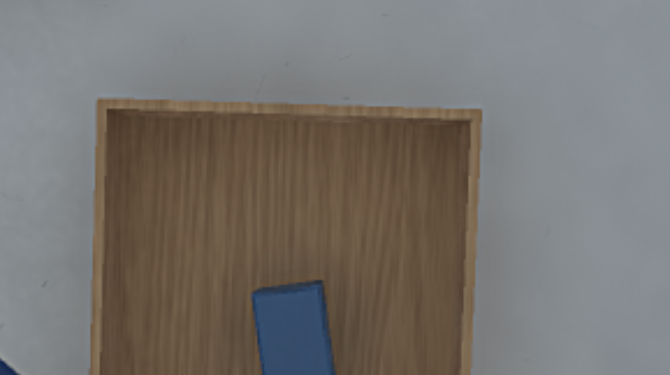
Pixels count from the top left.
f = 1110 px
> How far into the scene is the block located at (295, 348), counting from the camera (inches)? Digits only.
16.3
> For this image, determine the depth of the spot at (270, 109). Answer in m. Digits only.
0.403
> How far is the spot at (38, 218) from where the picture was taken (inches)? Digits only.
17.7
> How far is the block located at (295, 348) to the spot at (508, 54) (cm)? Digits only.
14.4
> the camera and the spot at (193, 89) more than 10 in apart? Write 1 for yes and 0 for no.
1
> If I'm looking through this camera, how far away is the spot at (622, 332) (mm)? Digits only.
443
